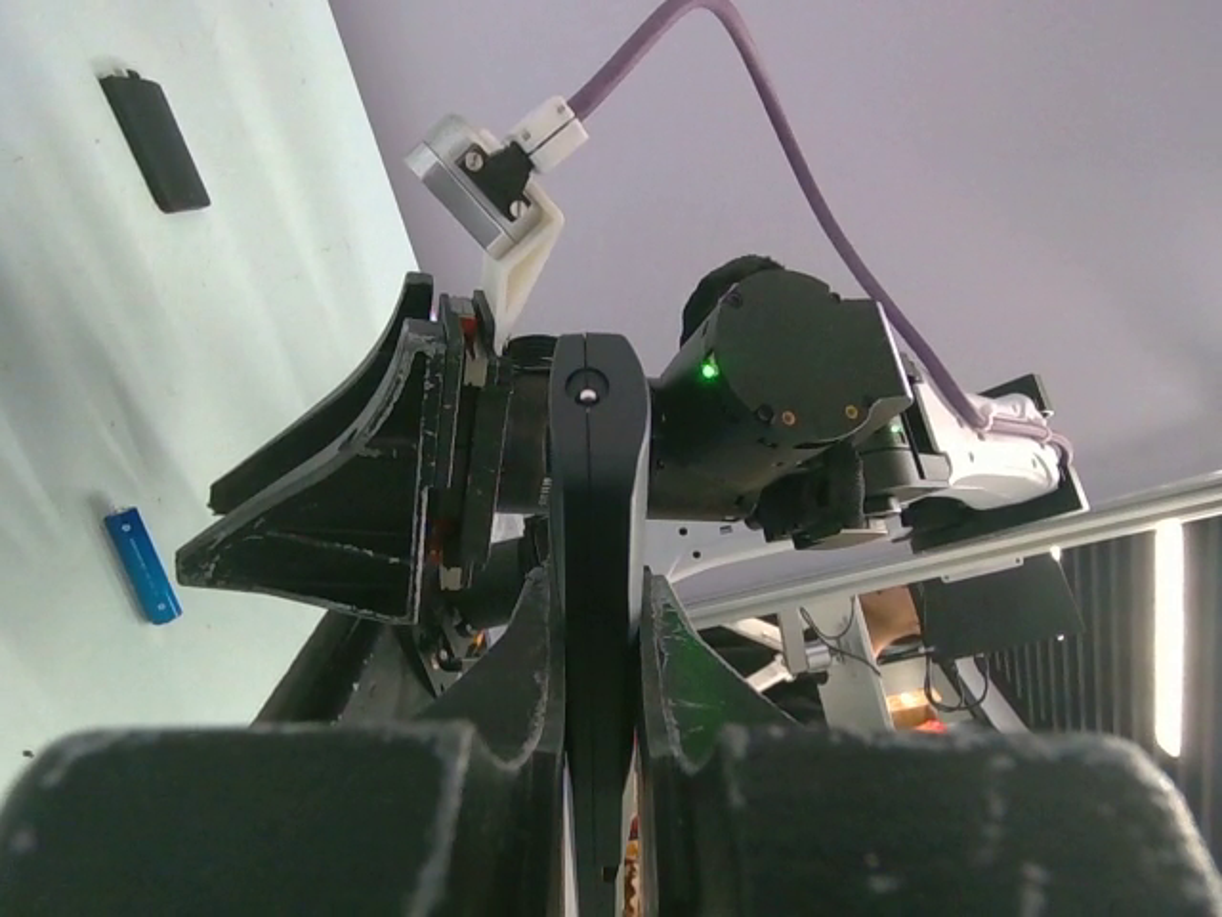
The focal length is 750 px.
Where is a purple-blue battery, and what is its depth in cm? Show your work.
Position in the image: (125, 526)
Edges: (118, 510), (167, 622)
Span in pixels = √((167 - 118)² + (622 - 510)²) = 122 px
Actual span ≈ 4.3 cm
Depth = focal length · actual span / span in pixels = 750 · 4.3 / 122 = 26.4 cm
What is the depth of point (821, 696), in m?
1.102
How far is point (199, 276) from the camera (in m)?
0.346
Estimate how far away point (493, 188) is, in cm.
22.7
